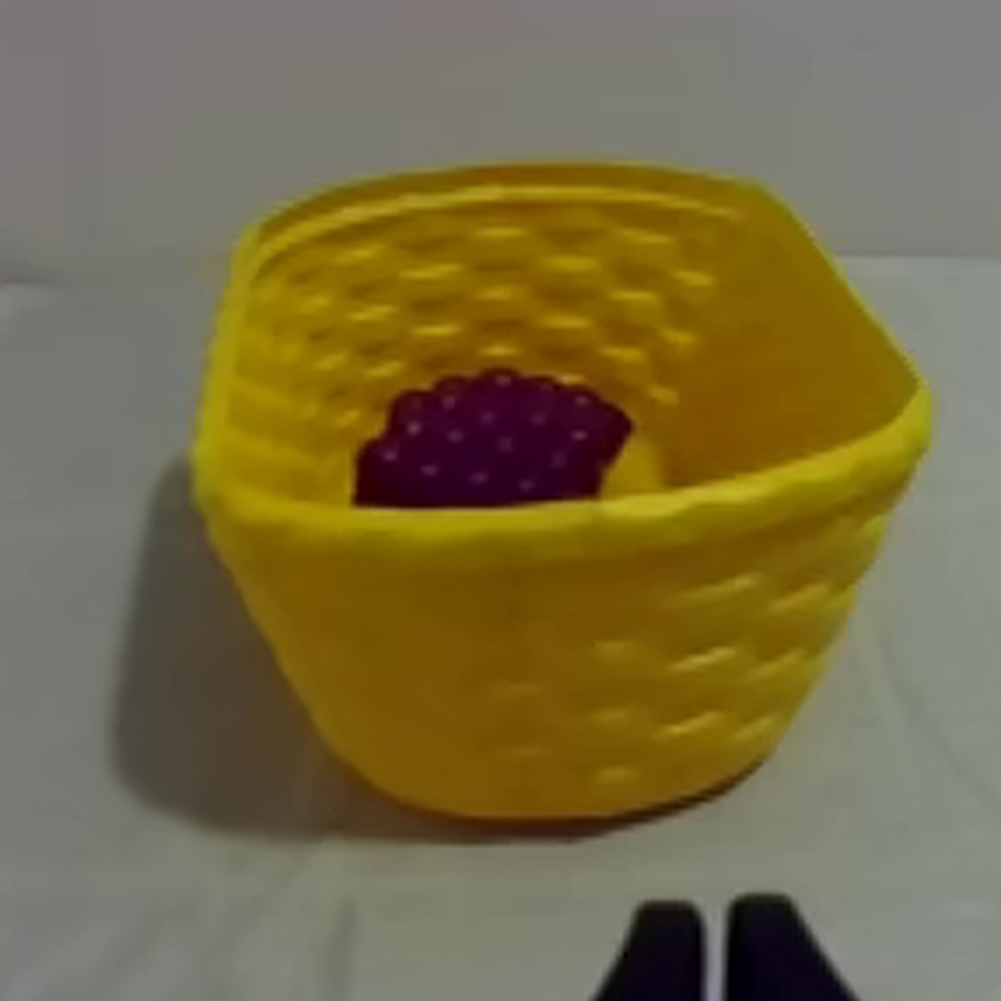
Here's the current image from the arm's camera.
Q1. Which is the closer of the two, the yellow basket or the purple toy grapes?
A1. the yellow basket

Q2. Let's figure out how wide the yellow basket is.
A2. ~17.2 centimetres

